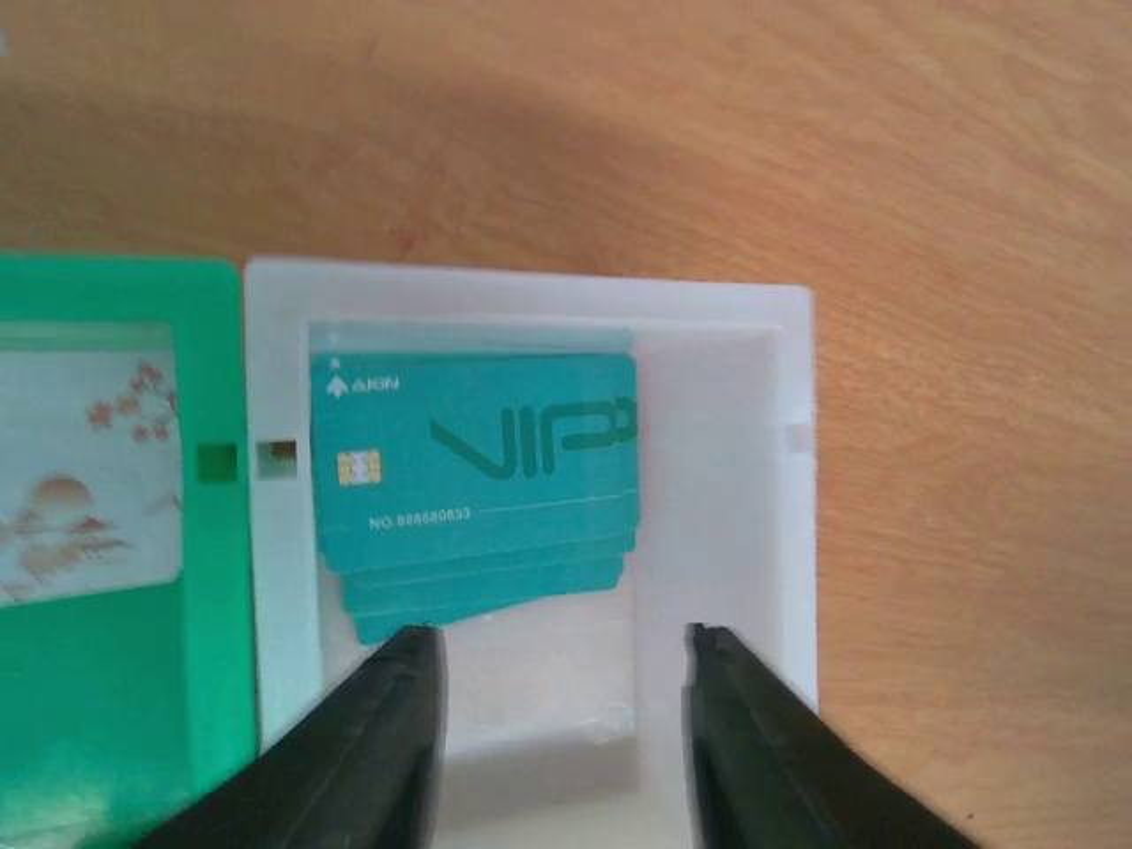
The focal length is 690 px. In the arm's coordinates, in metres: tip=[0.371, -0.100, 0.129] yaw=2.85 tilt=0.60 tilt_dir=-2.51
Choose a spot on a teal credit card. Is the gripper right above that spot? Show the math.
Teal credit card: pixel (446, 458)
Spot straight below the gripper: (426, 545)
Error right in the image ≈ 0.005 m
Error up in the image ≈ 0.025 m
Image right, in the arm's axes = (cos(yaw), sin(yaw)) = (cos(2.85), sin(2.85)) = (-0.958, 0.287)
Image up, in the arm's axes = (-sin(yaw), cos(yaw)) = (-0.287, -0.958)
Move = error right × image right + error up × image up = 0.005 × (-0.958, 0.287) + 0.025 × (-0.287, -0.958) = (-0.012, -0.023) m
New position = tip + move = (0.371, -0.100) + (-0.012, -0.023) = (0.359, -0.123) m
Length of the move = √((-0.012)² + (-0.023)²) = 0.026 m
Lined up (within 0.02 m)? 0.026 ≥ 0.02, so no
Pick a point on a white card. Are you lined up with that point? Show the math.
White card: pixel (89, 416)
Spot straight below the gripper: (426, 545)
Error right in the image ≈ -0.080 m
Error up in the image ≈ 0.034 m
Image right, in the arm's axes = (cos(yaw), sin(yaw)) = (cos(2.85), sin(2.85)) = (-0.958, 0.287)
Image up, in the arm's axes = (-sin(yaw), cos(yaw)) = (-0.287, -0.958)
Move = error right × image right + error up × image up = -0.080 × (-0.958, 0.287) + 0.034 × (-0.287, -0.958) = (0.067, -0.056) m
New position = tip + move = (0.371, -0.100) + (0.067, -0.056) = (0.438, -0.156) m
Length of the move = √(0.067² + (-0.056)²) = 0.087 m
Lined up (within 0.02 m)? 0.087 ≥ 0.02, so no
